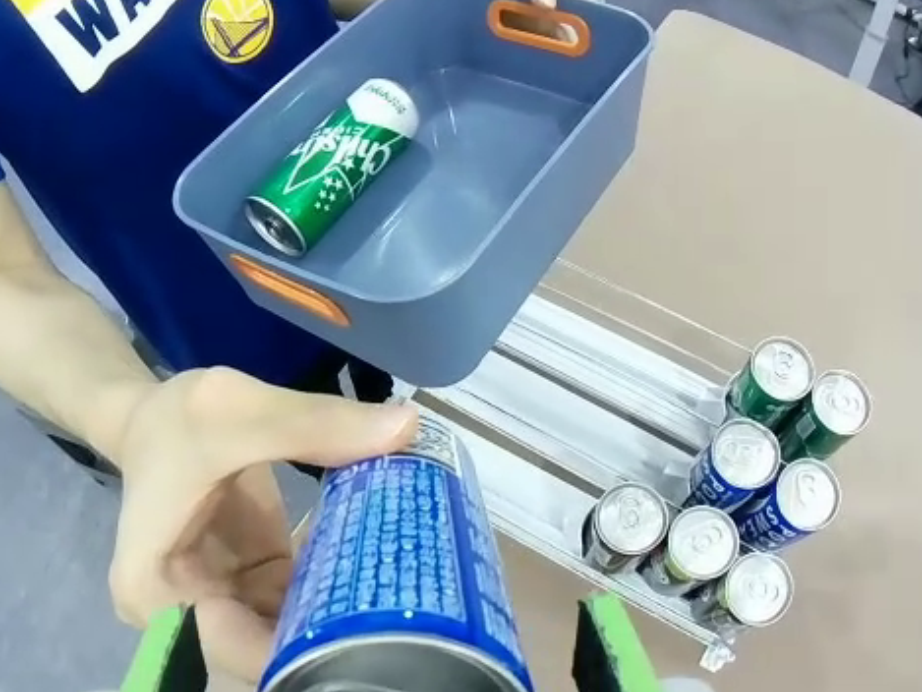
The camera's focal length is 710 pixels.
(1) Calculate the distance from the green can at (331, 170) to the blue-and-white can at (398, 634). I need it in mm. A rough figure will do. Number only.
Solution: 350
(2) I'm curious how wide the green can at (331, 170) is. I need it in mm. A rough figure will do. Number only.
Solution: 50
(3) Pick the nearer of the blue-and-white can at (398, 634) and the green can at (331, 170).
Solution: blue-and-white can
